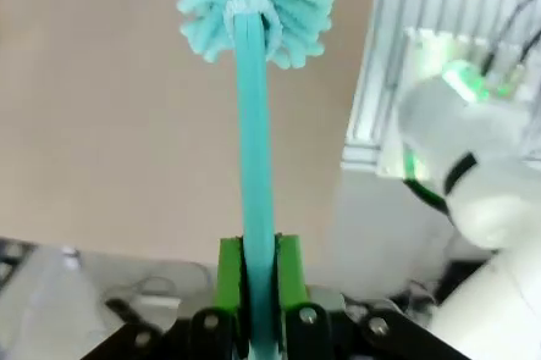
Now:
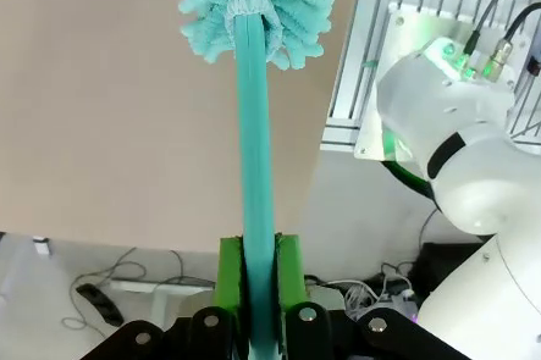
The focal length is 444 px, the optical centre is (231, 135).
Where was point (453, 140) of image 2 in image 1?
[466, 158]
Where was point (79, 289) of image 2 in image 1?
[109, 303]
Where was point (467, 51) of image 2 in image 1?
[483, 73]
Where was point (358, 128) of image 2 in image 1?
[379, 148]
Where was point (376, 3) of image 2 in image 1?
[395, 26]
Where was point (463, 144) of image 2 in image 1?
[474, 162]
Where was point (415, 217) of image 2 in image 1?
[441, 237]
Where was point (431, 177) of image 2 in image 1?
[446, 194]
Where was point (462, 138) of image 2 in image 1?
[474, 156]
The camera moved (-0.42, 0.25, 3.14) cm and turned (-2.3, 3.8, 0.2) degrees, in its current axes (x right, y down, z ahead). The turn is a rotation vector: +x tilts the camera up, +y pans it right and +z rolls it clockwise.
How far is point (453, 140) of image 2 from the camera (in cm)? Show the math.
Same point in image 1: (466, 158)
Lens distortion: too large to triangulate
Estimated depth ≈ 44.2 cm
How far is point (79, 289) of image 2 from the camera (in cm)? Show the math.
Same point in image 1: (109, 303)
Lens distortion: too large to triangulate
Estimated depth ≈ 204.5 cm
